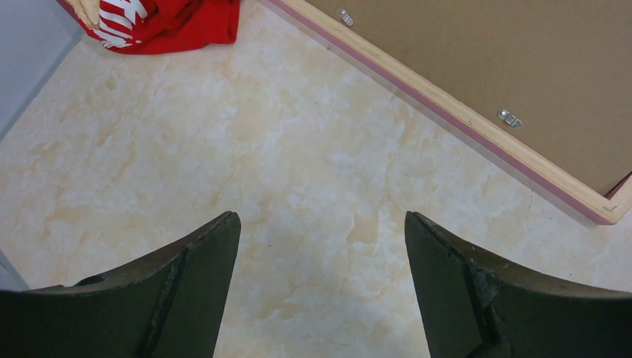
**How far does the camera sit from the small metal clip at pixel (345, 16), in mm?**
353 millimetres.

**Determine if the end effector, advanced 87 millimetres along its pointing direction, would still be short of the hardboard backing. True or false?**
True.

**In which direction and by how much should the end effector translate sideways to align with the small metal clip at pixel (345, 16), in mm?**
Right: 26 millimetres.

